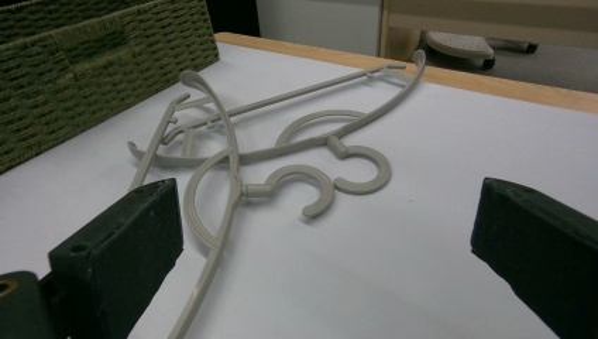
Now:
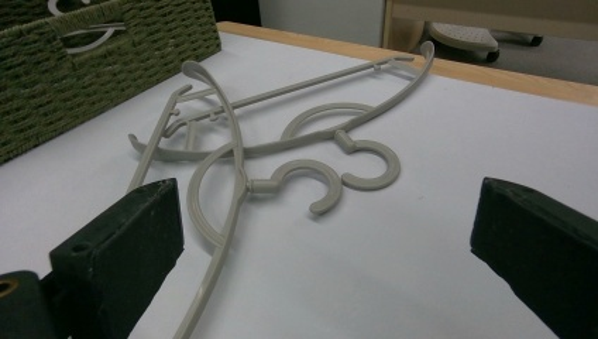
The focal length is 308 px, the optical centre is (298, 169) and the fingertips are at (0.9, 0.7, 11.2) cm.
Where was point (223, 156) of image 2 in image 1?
[219, 162]
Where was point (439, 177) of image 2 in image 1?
[429, 181]
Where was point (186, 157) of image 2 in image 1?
[183, 163]
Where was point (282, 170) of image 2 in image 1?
[276, 175]
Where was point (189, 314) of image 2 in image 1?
[184, 314]
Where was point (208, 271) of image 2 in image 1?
[203, 273]
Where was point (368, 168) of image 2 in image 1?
[360, 173]
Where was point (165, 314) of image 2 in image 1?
[161, 314]
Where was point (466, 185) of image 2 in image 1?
[456, 188]
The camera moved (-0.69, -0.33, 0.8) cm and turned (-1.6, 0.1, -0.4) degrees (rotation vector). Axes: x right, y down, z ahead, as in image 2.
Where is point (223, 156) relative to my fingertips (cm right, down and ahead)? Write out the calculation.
In image 1: (219, 162)
Lens distortion: small
With the camera's turn undone = (219, 162) rotated by (1.6, -0.1, 0.4) degrees = (218, 153)
Disparity in x = 218 − 223 = -5 px, too small to triangulate
Depth ≈ 31.8 cm
Right of the camera = (x − centre x) × depth / focal length = (223 − 298) × 31.8 / 308 = -7.7 cm
Down from the camera = (y − centre y) × depth / focal length = (156 − 169) × 31.8 / 308 = -1.3 cm
Offset = (right, down, depth) − fingertips = (-7.7, -1.3, 31.8) − (0.9, 0.7, 11.2) = (-8.6, -2.0, 20.6) cm
Between the fingers? no
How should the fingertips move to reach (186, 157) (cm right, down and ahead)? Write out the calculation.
In image 1: (183, 163)
Lens distortion: small
With the camera's turn undone = (183, 163) rotated by (1.6, -0.1, 0.4) degrees = (182, 154)
Disparity in x = 182 − 186 = -4 px, too small to triangulate
Depth ≈ 32.2 cm
Right of the camera = (x − centre x) × depth / focal length = (186 − 298) × 32.2 / 308 = -11.7 cm
Down from the camera = (y − centre y) × depth / focal length = (157 − 169) × 32.2 / 308 = -1.3 cm
Offset = (right, down, depth) − fingertips = (-11.7, -1.3, 32.2) − (0.9, 0.7, 11.2) = (-12.6, -2.0, 21.0) cm
Between the fingers? no
